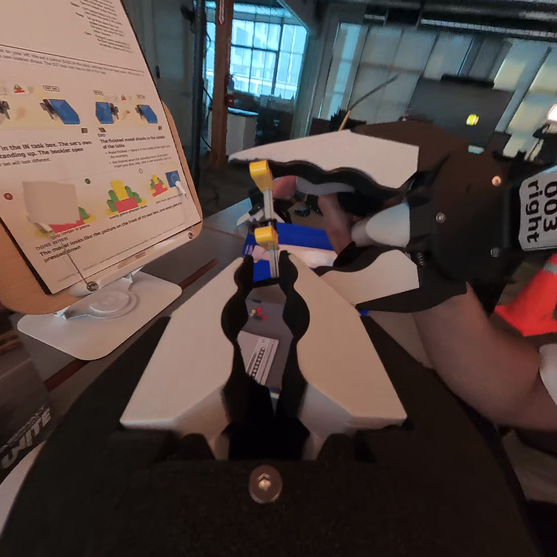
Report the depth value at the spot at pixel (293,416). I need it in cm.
~34.7 centimetres

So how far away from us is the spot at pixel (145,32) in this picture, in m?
~4.079 metres

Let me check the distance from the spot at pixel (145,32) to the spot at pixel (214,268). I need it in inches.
~204.0 inches

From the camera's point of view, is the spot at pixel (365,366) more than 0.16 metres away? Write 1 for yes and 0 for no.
0

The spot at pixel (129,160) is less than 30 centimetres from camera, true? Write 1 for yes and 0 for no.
0

